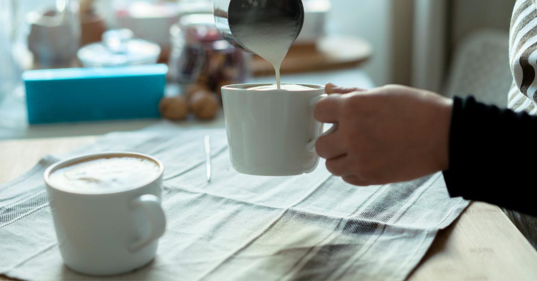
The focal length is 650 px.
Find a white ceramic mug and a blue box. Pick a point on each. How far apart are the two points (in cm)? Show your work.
White ceramic mug: pixel (107, 222), depth ≈ 47.3 cm
Blue box: pixel (94, 93), depth ≈ 87.9 cm
Difference in the image plane ≈ 17.2 cm
Depth difference = 87.9 - 47.3 = 40.6 cm
Straight-line distance = √(difference in the image plane² + depth difference²) = √(17.2² + 40.6²) = 44.1 cm
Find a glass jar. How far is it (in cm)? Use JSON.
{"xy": [204, 54], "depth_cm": 96.6}
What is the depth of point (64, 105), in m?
0.875
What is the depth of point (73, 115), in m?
0.881
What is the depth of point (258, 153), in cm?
56.0
